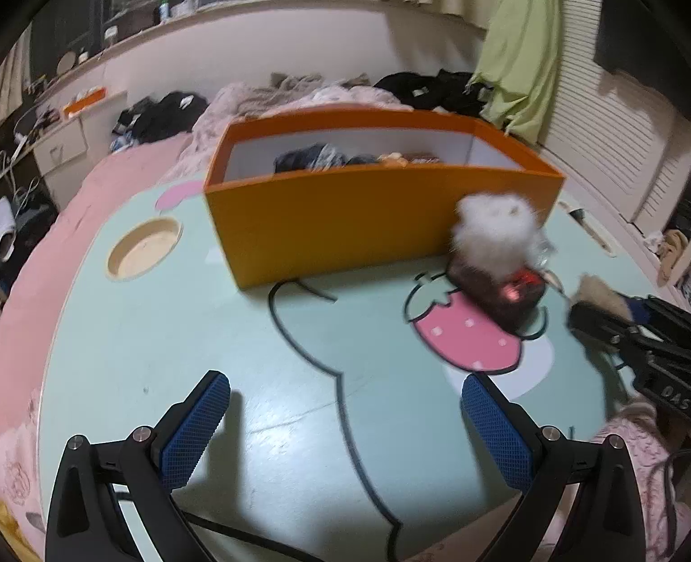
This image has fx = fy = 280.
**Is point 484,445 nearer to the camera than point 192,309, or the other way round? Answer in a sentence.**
Point 484,445 sits closer.

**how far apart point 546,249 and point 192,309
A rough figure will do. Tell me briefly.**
Roughly 28 centimetres.

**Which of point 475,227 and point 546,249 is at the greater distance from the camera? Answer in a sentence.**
Point 546,249 is farther.

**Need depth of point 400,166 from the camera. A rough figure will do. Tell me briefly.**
Looks like 12 centimetres.

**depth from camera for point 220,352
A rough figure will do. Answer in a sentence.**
It's roughly 13 centimetres from the lens.

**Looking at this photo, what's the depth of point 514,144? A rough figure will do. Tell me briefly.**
20 centimetres, roughly.

